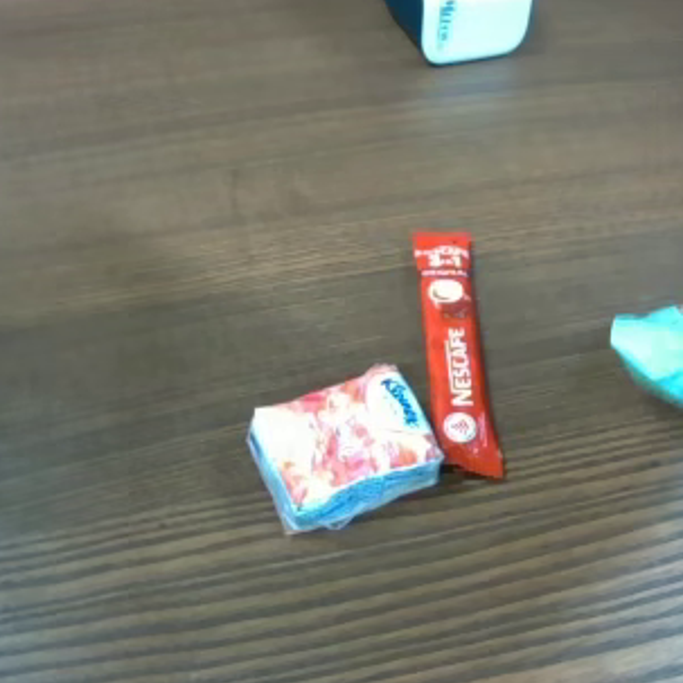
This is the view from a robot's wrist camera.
Reading the photo row by row from the top, which of the red-and-white packet located at (x=442, y=249) or the package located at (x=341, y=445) would you reach first?
(A) the package
(B) the red-and-white packet
B
In OpenGL-style texture coordinates with v = 0 at the bottom of the image, which has the greater v, the package or the red-and-white packet located at (x=442, y=249)?
(A) the red-and-white packet
(B) the package
A
